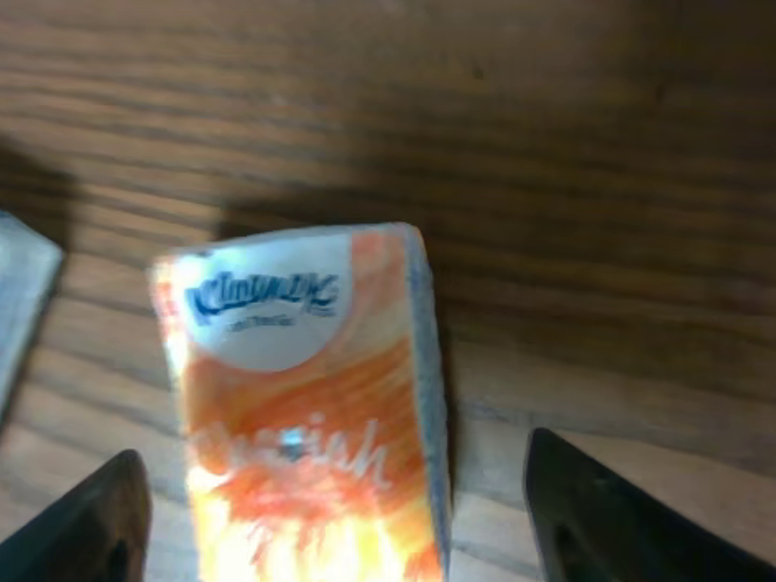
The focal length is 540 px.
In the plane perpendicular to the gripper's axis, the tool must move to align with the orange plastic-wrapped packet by 0.00 m left and 0.03 m up.
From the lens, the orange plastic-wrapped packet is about 0.10 m away.
